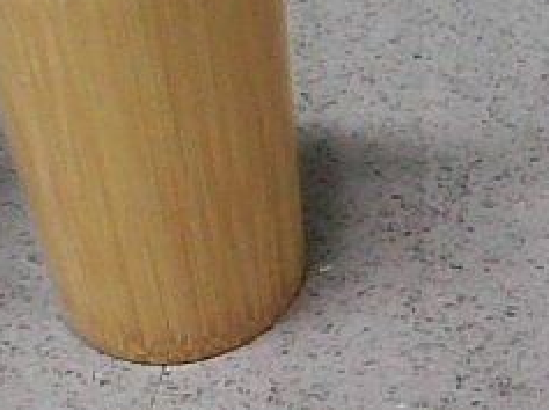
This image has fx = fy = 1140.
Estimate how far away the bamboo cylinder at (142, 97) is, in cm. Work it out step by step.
True size ≈ 7.6 cm
Opposite edges: (11, 138), (287, 52)
Size in the image = √((287 − 11)² + (138 − 52)²) = 289 px
Depth = focal length × true size ÷ size in the image = 1140 × 7.6 ÷ 289 = 30.0 cm
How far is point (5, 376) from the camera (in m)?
0.343
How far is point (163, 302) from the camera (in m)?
0.324
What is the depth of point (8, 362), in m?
0.348
